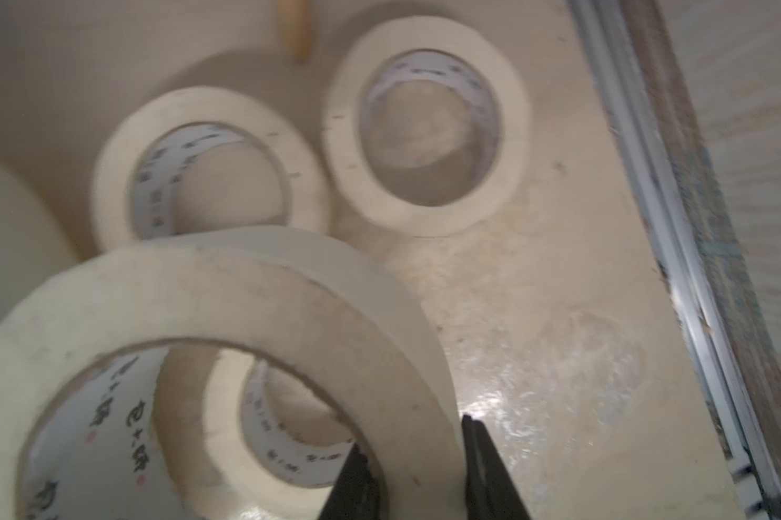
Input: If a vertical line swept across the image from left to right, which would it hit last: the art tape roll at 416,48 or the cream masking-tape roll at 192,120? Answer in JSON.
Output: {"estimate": "the art tape roll"}
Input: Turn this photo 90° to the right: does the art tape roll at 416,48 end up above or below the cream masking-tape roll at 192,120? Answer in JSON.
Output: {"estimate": "below"}
